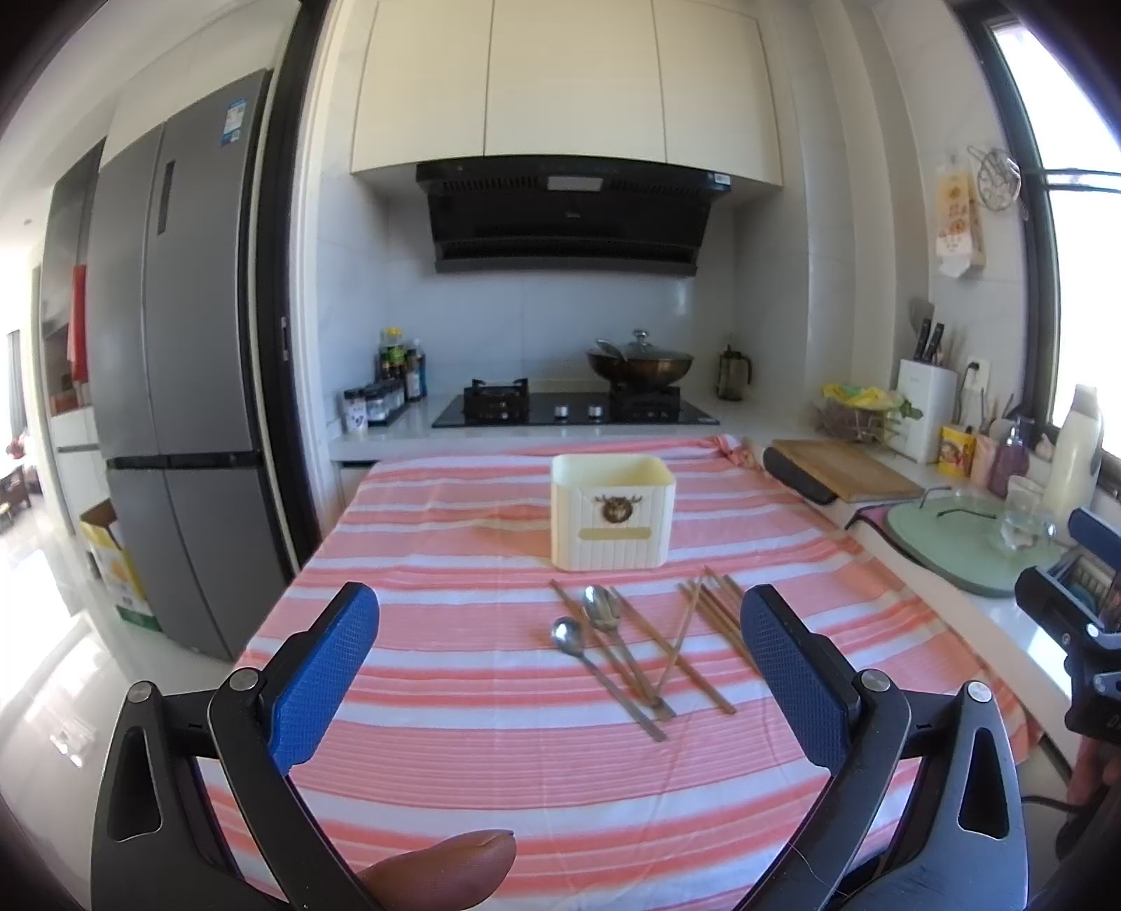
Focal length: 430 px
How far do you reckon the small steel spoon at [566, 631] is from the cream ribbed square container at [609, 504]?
6.9 in
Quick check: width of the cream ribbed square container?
6.2 in
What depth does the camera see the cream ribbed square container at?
21.3 in
